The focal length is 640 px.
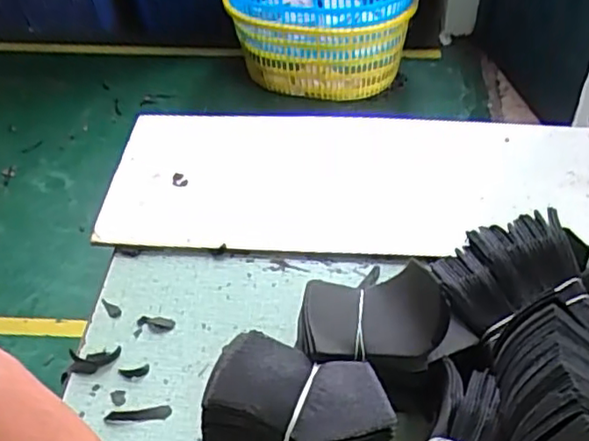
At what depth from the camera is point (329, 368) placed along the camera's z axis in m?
0.482

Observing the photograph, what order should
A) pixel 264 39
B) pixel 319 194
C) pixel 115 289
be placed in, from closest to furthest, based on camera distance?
pixel 115 289 → pixel 319 194 → pixel 264 39

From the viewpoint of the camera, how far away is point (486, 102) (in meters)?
1.680

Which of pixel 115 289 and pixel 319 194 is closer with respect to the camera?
pixel 115 289

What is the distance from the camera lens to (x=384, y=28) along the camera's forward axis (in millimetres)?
1454

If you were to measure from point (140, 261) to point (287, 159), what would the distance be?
0.263 m

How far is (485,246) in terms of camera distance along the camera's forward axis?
54.8 cm

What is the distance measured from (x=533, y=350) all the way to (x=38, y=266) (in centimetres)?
148.2

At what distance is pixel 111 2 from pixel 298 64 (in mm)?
760

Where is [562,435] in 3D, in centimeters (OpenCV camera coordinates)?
(14.8, 11.9, 34.8)

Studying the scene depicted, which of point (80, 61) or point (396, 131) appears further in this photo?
point (80, 61)

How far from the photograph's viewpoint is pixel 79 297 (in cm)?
159.1

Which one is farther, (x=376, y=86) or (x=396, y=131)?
(x=376, y=86)

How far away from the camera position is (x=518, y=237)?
1.774 feet

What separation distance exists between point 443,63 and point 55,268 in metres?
1.162

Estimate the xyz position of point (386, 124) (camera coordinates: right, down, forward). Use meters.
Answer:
(0.107, -0.111, 0.750)

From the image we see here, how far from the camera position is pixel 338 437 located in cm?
43.2

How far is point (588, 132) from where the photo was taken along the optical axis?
0.728m

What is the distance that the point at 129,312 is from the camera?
0.610 m

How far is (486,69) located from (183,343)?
1.413m

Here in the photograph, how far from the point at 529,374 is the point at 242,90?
1.645 m

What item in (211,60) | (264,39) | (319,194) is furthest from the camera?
(211,60)

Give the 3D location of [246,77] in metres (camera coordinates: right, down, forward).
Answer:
(-0.142, -0.419, 1.914)
